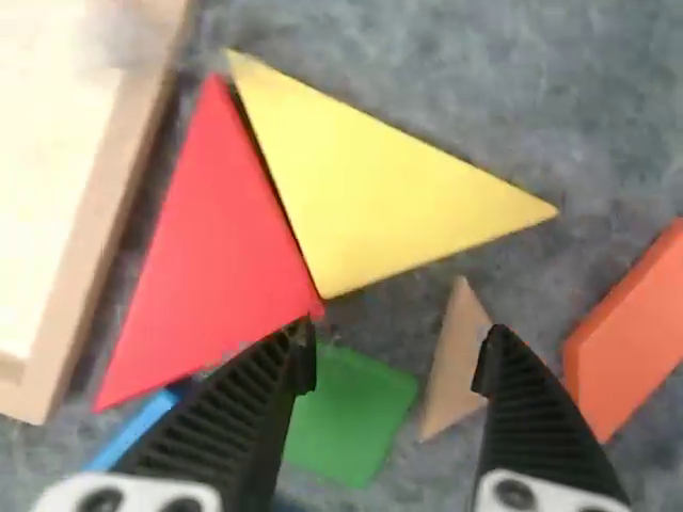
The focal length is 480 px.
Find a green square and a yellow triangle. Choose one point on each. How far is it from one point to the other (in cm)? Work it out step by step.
Green square: pixel (347, 412), depth ≈ 13.3 cm
Yellow triangle: pixel (364, 192), depth ≈ 12.9 cm
Gap in the image plane ≈ 6.0 cm
Depth gap = 13.3 − 12.9 = 0.4 cm
Distance = √(gap in the image plane² + depth gap²) = √(6.0² + 0.4²) = 6.0 cm
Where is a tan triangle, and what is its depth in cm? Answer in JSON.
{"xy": [454, 357], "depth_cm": 13.4}
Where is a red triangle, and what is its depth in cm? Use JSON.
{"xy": [209, 268], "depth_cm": 12.8}
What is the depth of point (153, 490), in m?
0.070
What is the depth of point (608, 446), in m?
0.149
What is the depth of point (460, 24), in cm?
13.2
